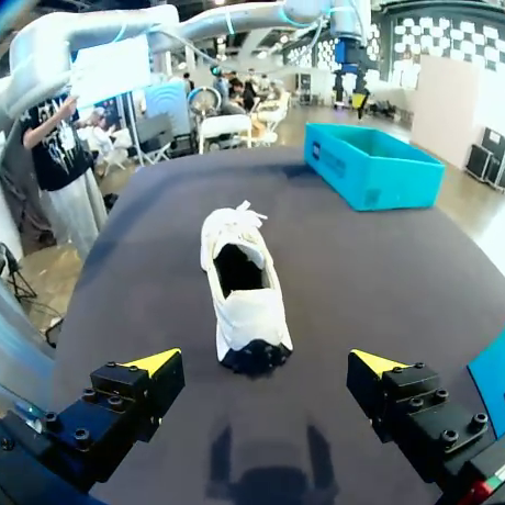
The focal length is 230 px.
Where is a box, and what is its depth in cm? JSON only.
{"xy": [379, 172], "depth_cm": 43.6}
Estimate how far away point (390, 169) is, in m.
0.435
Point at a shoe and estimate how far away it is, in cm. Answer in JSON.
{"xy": [255, 345], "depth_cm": 20.9}
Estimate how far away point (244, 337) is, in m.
0.208
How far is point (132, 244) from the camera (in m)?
0.439
